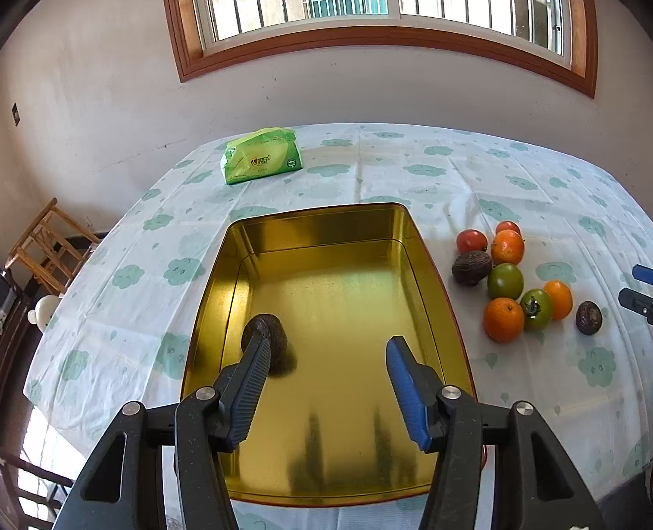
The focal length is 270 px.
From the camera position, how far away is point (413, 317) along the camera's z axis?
21.5 centimetres

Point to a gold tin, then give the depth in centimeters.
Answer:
(330, 222), 26.3 centimeters

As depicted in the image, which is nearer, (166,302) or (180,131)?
(166,302)

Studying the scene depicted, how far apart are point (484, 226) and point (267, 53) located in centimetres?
82.1

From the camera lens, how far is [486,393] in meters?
0.16

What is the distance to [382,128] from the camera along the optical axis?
56.4 centimetres

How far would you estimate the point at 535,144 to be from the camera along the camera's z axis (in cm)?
66.3

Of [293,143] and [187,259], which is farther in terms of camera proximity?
[293,143]

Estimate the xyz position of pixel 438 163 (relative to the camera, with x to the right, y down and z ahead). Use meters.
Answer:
(0.197, -0.181, 0.414)

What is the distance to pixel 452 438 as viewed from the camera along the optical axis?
0.05 metres

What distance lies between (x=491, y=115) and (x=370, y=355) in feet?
2.94

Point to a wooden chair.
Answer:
(45, 248)

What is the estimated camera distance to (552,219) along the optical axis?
290 mm

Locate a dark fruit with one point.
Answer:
[471,268]

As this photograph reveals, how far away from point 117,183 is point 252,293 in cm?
145.7

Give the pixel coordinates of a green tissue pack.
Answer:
(263, 160)

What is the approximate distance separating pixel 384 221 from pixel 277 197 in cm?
18.0

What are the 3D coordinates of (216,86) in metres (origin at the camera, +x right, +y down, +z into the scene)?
(-0.393, -0.644, 0.736)

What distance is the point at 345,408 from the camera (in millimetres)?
168

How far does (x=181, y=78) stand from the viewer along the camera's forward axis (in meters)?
0.69

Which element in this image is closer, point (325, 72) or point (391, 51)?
point (391, 51)
